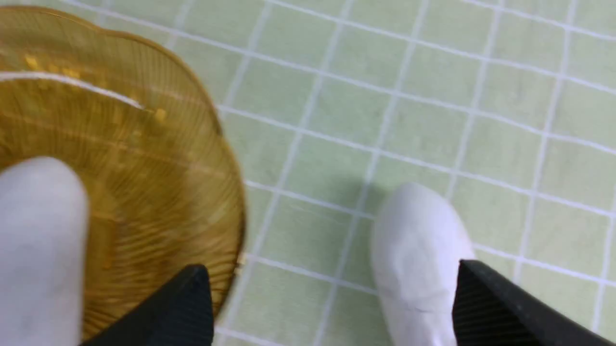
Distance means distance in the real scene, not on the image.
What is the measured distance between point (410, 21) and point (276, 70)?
0.092m

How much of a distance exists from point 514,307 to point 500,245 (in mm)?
169

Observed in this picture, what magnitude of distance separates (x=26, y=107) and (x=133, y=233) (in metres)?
0.091

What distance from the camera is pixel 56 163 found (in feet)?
0.756

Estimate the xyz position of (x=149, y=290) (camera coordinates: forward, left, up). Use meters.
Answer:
(0.225, 0.086, -0.056)

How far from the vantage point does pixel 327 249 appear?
239mm

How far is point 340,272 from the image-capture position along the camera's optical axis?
0.236m

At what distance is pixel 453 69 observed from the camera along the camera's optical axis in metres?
0.270

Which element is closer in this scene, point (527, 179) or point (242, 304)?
point (242, 304)

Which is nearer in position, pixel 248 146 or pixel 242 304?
pixel 242 304

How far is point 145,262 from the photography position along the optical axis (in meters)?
0.229

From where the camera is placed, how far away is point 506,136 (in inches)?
10.26

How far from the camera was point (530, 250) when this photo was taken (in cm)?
24.4

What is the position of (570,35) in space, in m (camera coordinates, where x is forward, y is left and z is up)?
(0.280, -0.161, 0.093)

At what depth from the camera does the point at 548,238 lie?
0.246 metres

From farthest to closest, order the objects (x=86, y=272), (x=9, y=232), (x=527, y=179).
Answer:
(x=527, y=179)
(x=86, y=272)
(x=9, y=232)

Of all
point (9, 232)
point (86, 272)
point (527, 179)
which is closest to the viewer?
point (9, 232)

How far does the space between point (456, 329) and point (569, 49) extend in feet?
0.776

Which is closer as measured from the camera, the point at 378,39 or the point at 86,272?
the point at 86,272

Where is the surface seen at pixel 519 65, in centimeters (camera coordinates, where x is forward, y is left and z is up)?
(27.3, -12.5, 7.2)

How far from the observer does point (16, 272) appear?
0.189 metres

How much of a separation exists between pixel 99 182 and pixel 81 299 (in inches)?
2.45

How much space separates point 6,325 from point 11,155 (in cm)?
10.1
